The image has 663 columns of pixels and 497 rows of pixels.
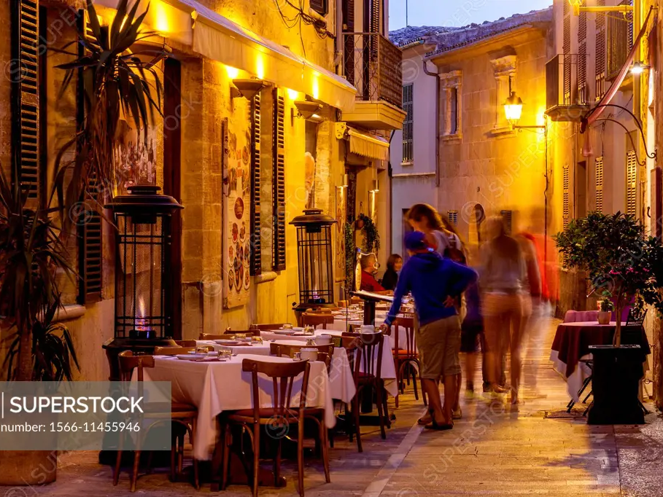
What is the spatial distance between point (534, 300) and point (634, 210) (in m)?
5.81

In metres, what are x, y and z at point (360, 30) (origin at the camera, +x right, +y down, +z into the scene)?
(0.58, -4.35, 23.52)

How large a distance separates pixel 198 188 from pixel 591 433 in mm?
4960

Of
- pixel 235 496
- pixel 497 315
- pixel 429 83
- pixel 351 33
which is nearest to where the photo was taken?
pixel 235 496

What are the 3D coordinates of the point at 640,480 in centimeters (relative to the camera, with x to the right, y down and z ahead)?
(213, 160, 813)

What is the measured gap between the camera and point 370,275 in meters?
17.7

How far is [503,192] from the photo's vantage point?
32.5 meters

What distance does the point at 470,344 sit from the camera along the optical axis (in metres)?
12.1

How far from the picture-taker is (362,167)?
26.1 metres

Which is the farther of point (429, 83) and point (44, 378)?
point (429, 83)

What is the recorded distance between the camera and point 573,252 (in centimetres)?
1397

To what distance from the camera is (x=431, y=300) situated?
10211mm

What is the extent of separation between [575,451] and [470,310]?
306 centimetres

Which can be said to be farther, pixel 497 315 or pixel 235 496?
pixel 497 315

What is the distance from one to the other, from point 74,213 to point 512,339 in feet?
15.7

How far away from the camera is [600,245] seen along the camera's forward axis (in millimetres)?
10696

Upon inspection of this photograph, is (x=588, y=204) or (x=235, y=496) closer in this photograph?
(x=235, y=496)

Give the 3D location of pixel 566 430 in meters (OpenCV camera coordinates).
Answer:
(2.05, 1.59, 10.31)

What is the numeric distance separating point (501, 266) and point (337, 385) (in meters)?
2.95

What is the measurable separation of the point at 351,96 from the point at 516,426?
6.82 m

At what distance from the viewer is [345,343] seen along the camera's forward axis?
983 centimetres

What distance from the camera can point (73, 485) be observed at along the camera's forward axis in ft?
26.1

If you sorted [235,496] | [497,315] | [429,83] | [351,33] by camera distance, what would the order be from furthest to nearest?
[429,83] → [351,33] → [497,315] → [235,496]
